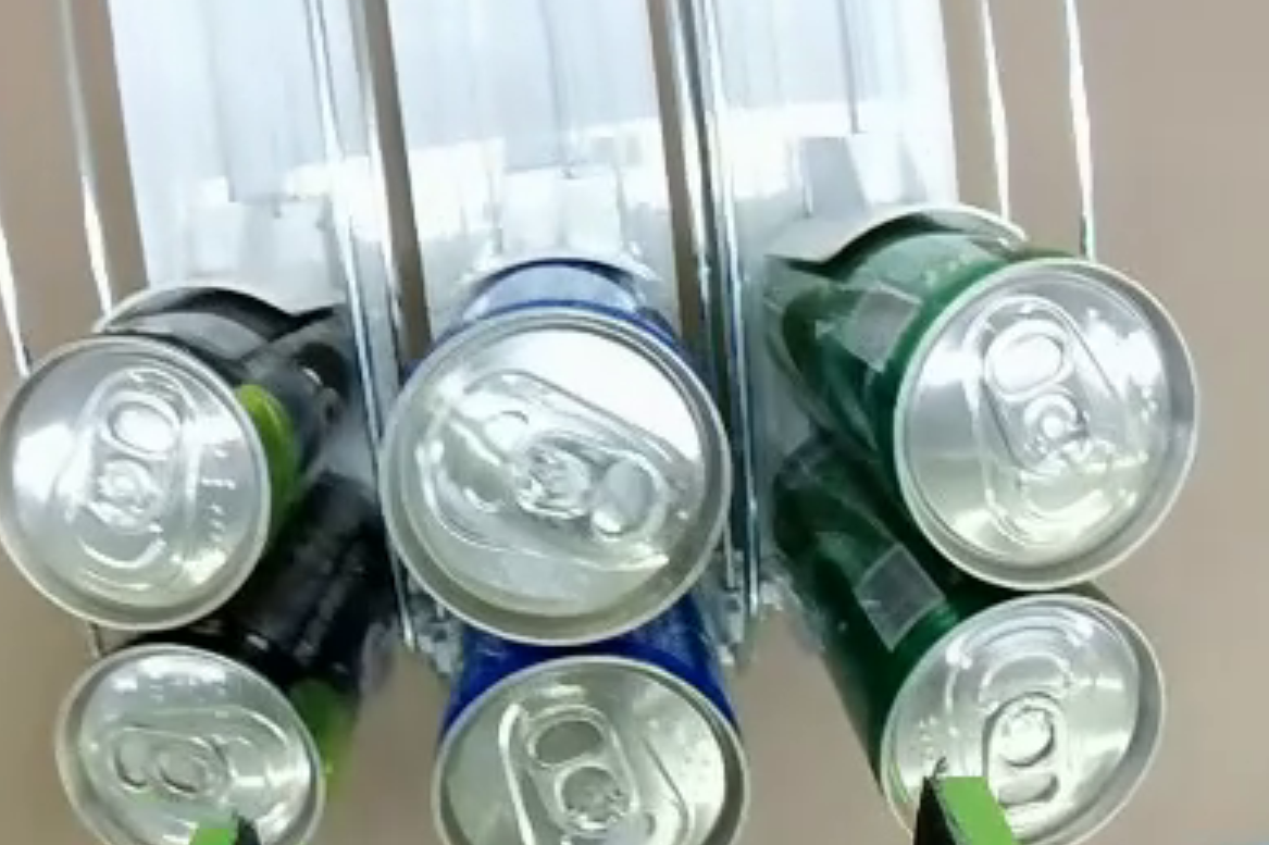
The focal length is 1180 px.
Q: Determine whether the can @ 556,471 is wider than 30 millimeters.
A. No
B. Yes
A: B.
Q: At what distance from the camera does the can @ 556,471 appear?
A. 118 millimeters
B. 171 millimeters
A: B.
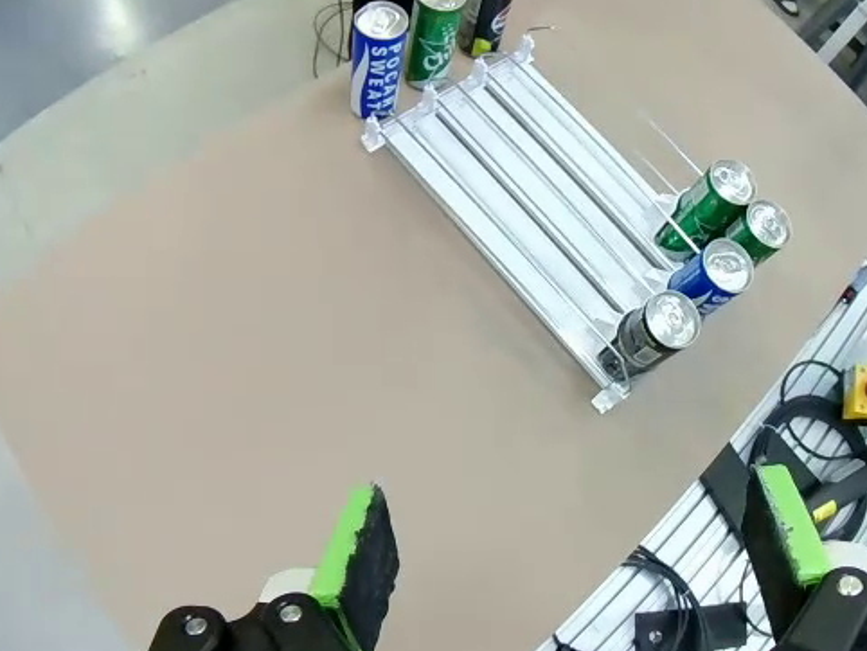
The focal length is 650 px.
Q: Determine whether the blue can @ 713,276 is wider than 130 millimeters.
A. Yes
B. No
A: B.
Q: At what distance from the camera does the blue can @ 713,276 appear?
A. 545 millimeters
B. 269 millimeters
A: A.
